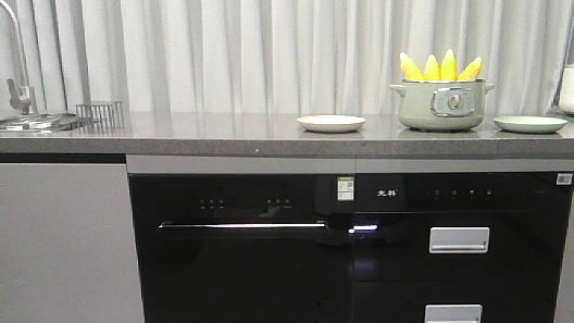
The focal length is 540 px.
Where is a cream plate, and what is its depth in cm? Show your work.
Pixel: (331, 124)
Edge pixels: (299, 123), (363, 123)
Size in pixels = 363 - 299 = 64 px
Real size ≈ 17.8 cm
Depth = focal length * real size / size in pixels = 540 * 17.8 / 64 = 150.2 cm
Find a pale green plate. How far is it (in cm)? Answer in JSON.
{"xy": [529, 124], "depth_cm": 145.8}
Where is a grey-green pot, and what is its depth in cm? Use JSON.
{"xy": [441, 107], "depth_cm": 145.1}
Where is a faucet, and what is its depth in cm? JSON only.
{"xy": [20, 102], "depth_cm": 178.9}
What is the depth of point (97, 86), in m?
1.937
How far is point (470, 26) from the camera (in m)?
1.915
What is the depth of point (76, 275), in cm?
147.1
